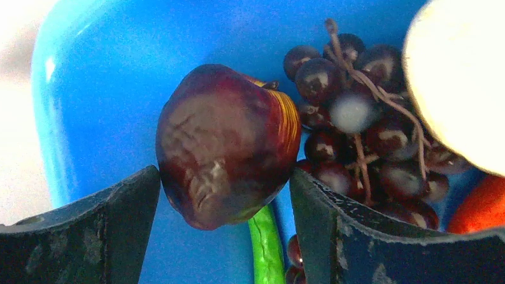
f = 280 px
The bin at (x=128, y=34): nearer than 10 cm to the end effector's fingertips?
Yes.
